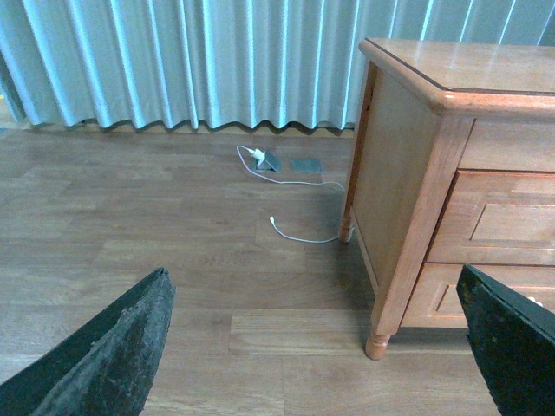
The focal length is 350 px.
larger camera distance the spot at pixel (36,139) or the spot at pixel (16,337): The spot at pixel (36,139)
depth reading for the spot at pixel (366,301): 81 centimeters
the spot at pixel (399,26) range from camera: 144 centimeters
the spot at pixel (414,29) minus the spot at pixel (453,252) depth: 94 centimeters
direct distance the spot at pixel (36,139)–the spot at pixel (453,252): 174 centimeters
